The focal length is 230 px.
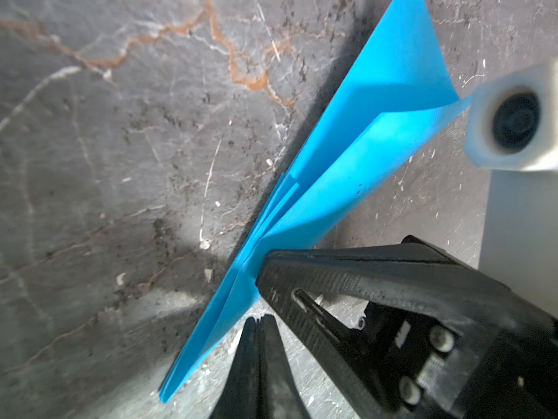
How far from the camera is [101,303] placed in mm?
70

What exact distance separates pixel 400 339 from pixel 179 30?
128mm

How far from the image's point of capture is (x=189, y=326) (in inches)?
3.63

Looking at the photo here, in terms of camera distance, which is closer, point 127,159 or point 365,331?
point 127,159

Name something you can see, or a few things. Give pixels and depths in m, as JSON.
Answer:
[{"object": "plane", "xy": [342, 170], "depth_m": 0.099}]

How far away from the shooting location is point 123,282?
7.3 centimetres

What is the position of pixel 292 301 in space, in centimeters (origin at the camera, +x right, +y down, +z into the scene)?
(0.5, 3.3, 9.5)

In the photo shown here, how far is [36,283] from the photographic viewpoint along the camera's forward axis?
0.193ft

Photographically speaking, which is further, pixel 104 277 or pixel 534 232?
pixel 534 232

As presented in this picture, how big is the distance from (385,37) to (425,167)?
0.114 m

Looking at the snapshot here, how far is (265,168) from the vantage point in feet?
0.318

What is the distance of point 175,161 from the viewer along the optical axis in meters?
0.074

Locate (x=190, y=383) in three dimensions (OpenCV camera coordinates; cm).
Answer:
(-3.8, 6.8, 9.9)

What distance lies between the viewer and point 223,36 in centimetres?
7.4

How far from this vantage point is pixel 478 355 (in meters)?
0.079

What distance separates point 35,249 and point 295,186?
0.281 ft

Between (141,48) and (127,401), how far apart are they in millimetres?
110

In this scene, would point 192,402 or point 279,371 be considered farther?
point 192,402
